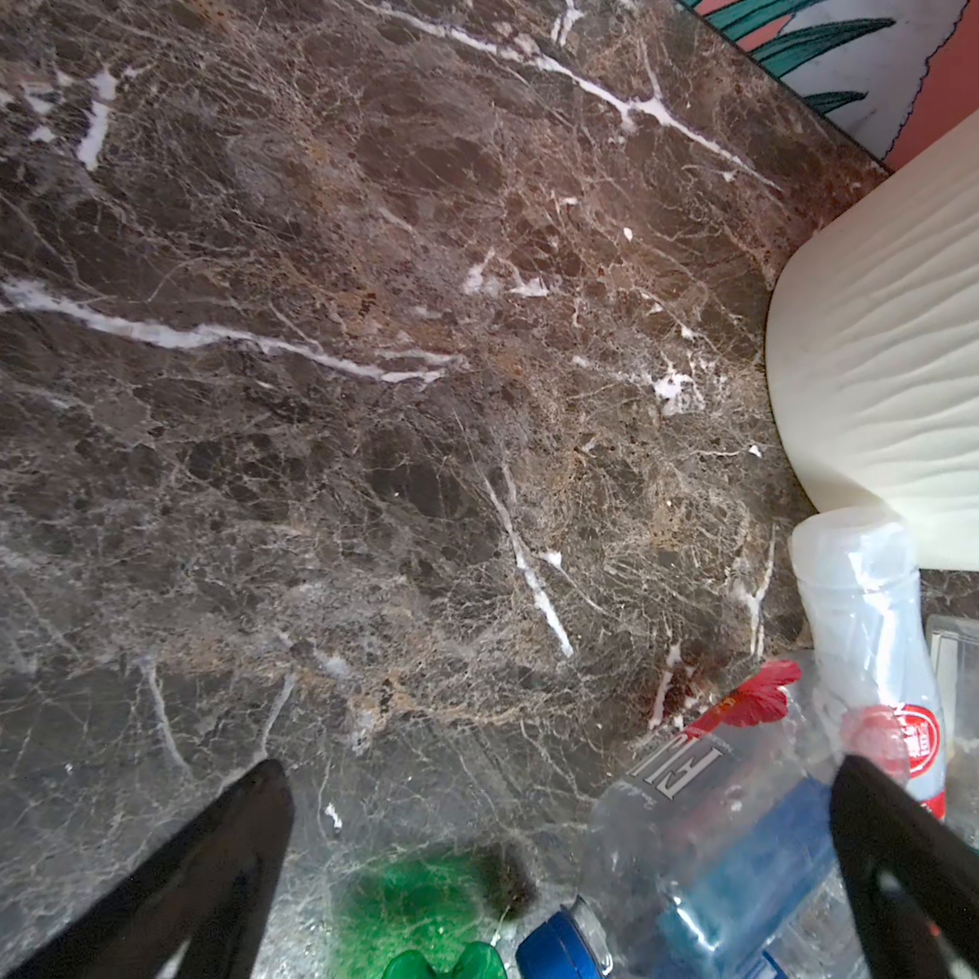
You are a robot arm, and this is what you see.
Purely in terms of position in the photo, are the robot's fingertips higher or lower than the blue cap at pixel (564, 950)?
In the photo, the robot's fingertips appear higher than the blue cap at pixel (564, 950).
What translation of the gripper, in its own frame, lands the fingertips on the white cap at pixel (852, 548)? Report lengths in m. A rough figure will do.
Shift 0.14 m to the right, 0.06 m down and 0.16 m forward.
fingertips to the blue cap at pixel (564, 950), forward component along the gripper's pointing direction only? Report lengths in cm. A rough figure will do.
Approx. 4 cm.
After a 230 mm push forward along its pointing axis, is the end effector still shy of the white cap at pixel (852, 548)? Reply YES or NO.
NO
